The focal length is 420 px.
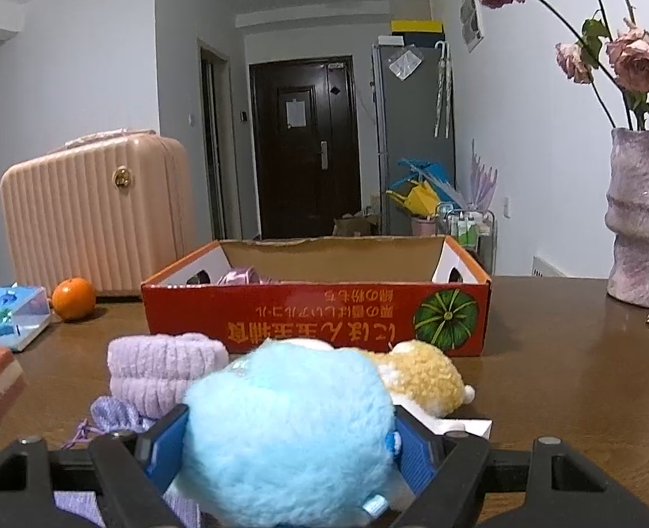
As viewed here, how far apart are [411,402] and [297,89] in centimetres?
486.1

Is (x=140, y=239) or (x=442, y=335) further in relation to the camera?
(x=140, y=239)

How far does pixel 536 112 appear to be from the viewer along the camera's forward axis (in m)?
1.355

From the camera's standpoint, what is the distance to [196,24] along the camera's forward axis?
3162mm

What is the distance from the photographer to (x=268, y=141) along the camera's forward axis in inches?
188.34

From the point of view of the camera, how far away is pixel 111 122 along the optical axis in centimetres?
262.5

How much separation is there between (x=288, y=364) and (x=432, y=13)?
3.812 m

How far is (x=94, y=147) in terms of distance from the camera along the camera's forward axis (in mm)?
514

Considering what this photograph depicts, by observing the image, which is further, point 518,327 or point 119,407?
point 518,327

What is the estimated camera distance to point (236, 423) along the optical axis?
0.114 m

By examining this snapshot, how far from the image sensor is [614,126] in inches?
19.05

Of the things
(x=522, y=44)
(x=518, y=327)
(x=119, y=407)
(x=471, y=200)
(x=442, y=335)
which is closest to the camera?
(x=119, y=407)

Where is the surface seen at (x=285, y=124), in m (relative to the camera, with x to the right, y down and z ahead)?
(-0.430, -1.624, 4.715)

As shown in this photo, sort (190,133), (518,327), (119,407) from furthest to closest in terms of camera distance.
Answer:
(190,133) > (518,327) > (119,407)

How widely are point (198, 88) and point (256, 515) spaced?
3665mm

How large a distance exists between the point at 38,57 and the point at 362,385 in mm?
3708

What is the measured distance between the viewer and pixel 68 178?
0.524 m

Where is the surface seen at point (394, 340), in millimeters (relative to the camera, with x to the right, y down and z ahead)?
(63, 67, 371)

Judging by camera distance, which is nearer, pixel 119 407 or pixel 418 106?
pixel 119 407

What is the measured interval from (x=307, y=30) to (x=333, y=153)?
1.506m

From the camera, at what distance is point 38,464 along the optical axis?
0.065 m

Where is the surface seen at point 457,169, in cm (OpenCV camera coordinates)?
(94.4, -68.6, 287.4)

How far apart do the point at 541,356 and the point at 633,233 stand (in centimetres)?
26.7
